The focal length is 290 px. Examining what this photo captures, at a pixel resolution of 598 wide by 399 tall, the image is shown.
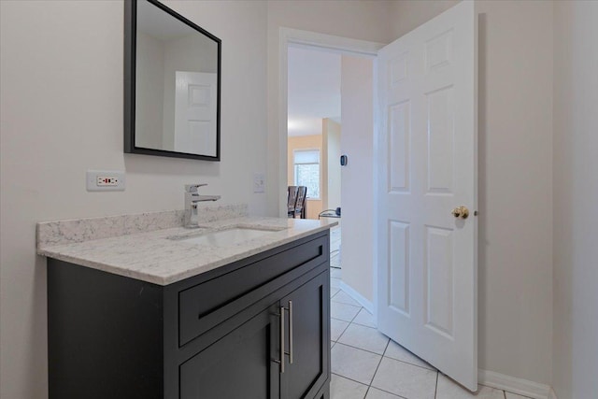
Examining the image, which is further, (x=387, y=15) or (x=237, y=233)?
(x=387, y=15)

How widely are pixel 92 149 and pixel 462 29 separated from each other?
178 cm

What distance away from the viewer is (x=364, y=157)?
101 inches

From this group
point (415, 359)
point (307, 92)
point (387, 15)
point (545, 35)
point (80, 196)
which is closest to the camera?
point (80, 196)

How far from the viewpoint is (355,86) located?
274 cm

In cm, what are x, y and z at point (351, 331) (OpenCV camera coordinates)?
(39, 98, 220)

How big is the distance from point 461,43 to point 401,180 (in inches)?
31.6

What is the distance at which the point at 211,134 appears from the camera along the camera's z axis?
4.91ft

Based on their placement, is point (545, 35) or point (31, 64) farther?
point (545, 35)

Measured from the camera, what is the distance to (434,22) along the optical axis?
1.67 m

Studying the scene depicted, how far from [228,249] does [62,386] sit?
65 cm

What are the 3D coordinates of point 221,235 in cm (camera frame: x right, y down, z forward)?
(-35, 17, 134)

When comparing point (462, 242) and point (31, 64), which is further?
point (462, 242)

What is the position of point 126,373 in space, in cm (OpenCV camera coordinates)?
(-40, 41, 69)

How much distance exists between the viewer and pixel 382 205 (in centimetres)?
206

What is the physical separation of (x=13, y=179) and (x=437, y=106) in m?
1.86

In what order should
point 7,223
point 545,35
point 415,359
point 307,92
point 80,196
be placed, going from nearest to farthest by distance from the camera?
point 7,223, point 80,196, point 545,35, point 415,359, point 307,92

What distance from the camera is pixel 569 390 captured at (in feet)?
4.21

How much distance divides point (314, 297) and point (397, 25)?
196 cm

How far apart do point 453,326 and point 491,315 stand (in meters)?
0.21

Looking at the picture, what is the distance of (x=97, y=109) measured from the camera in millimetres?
1039

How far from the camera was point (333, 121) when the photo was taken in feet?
23.3

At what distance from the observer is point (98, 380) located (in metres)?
0.75
